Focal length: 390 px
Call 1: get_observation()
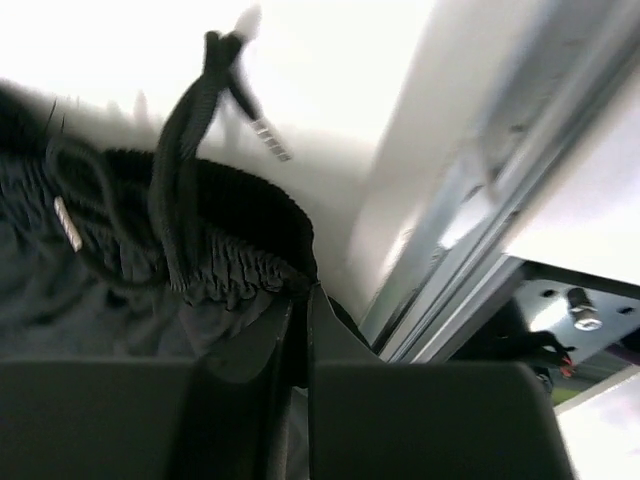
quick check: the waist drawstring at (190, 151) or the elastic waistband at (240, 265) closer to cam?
waist drawstring
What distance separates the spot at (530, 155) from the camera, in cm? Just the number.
15.0
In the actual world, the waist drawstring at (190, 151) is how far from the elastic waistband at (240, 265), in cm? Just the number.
5.2
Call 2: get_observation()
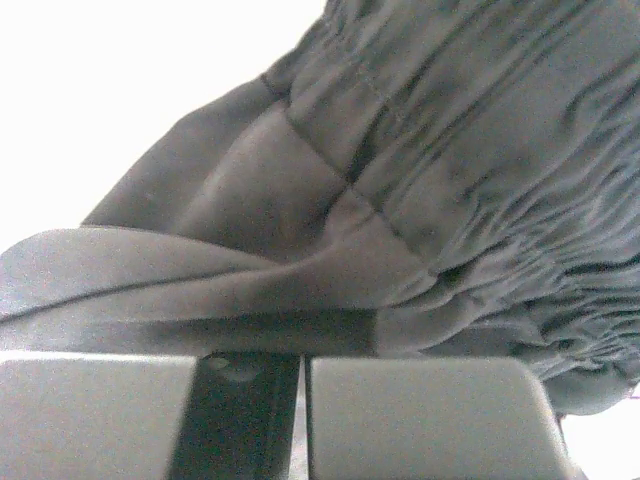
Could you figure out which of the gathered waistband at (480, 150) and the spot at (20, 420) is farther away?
gathered waistband at (480, 150)
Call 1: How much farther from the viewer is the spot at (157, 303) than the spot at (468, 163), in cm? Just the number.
5.3
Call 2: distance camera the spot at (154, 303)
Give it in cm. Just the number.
9.6
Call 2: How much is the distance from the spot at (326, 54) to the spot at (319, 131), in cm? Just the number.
1.7
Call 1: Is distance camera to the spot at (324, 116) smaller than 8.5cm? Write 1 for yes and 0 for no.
0
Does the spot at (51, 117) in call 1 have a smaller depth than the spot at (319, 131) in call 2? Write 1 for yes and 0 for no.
0
